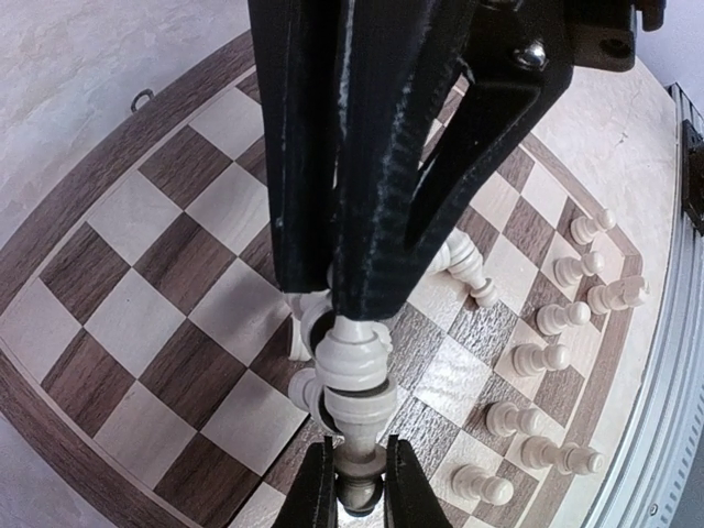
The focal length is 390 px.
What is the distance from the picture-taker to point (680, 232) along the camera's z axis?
0.299 m

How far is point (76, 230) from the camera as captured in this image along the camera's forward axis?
0.129m

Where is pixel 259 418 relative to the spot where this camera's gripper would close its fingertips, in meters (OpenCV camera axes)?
(-0.036, 0.006, 0.038)

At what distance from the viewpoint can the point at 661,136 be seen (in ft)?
1.130

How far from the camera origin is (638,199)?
283 mm

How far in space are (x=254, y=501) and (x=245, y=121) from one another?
0.518ft

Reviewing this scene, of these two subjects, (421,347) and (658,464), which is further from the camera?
(658,464)

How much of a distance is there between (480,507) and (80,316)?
18.6cm

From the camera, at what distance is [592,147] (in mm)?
277

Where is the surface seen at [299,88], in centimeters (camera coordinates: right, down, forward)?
(-1.0, -3.2, 6.5)

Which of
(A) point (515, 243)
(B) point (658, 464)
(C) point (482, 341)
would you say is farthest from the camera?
(B) point (658, 464)

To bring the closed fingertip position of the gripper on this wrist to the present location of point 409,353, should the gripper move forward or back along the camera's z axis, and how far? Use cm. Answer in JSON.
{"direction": "forward", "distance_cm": 6.1}

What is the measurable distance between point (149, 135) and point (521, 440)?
22.1 cm

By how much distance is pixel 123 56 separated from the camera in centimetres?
18.0

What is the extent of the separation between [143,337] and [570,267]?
202mm

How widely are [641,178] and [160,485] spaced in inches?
16.70

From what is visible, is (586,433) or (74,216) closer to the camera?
(74,216)

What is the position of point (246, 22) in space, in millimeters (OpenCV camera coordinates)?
(-68, -155, 210)

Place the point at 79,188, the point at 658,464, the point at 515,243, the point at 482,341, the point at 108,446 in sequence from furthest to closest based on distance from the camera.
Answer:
the point at 658,464
the point at 515,243
the point at 482,341
the point at 79,188
the point at 108,446

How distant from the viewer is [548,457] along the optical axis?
0.482 feet

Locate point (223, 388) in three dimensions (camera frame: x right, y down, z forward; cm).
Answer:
(-4.7, 4.5, 13.2)

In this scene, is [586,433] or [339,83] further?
[586,433]

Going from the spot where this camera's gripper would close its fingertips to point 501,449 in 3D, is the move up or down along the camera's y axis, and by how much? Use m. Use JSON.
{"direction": "down", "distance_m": 0.034}

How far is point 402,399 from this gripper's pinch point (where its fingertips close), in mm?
58

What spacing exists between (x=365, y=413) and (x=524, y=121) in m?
0.069

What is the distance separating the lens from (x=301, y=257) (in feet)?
0.249

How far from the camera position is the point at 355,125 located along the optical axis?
0.055m
